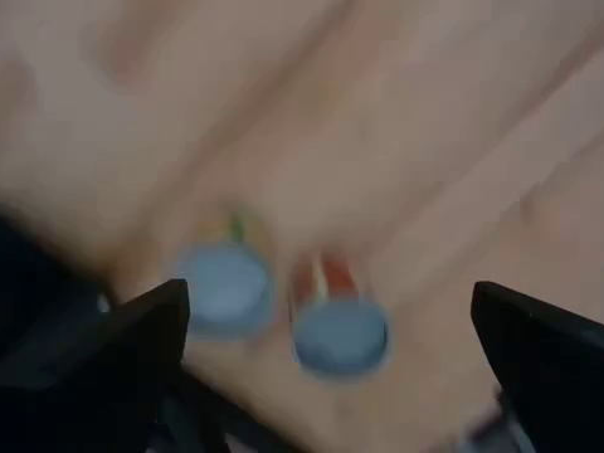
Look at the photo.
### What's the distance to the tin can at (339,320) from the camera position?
About 261 mm.

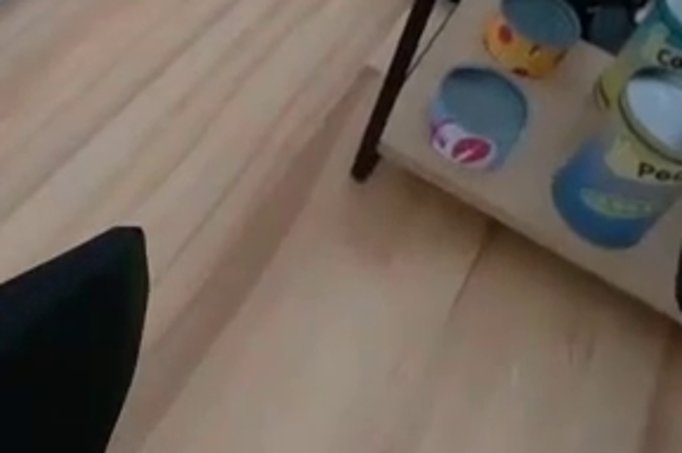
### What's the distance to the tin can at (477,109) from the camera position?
About 489 mm.

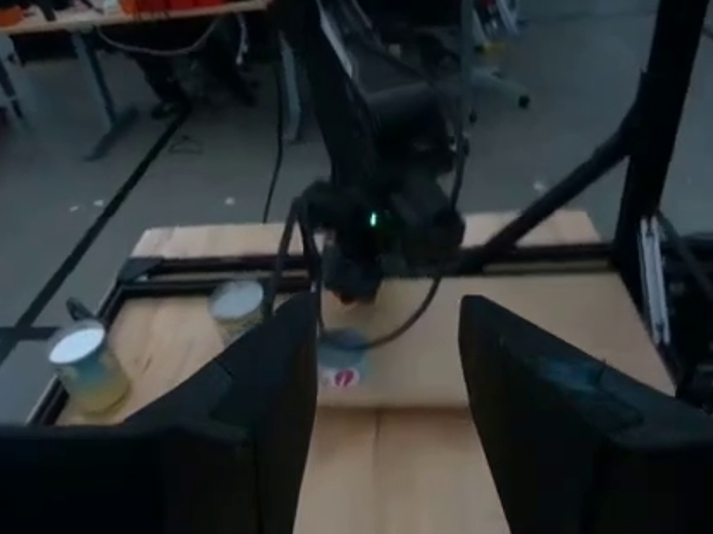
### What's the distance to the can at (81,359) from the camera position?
About 620 mm.

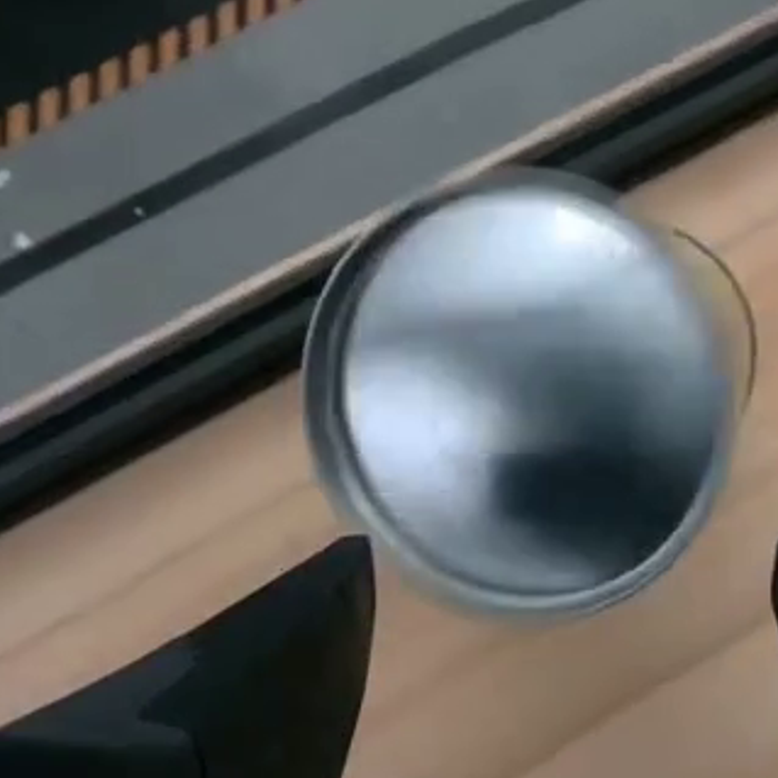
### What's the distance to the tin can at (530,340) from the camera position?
About 117 mm.

